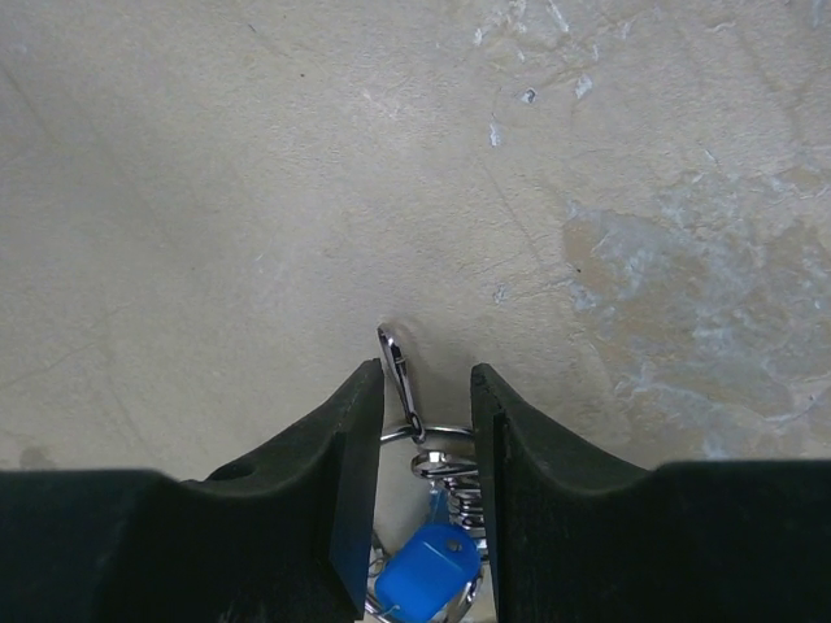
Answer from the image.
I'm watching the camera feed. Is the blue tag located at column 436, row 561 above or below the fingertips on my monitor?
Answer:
Below.
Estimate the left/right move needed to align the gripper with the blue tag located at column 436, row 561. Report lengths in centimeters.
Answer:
Right 0.5 cm.
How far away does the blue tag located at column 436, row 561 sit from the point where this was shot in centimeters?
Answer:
15.7 cm.
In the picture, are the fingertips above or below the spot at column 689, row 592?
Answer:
Above.
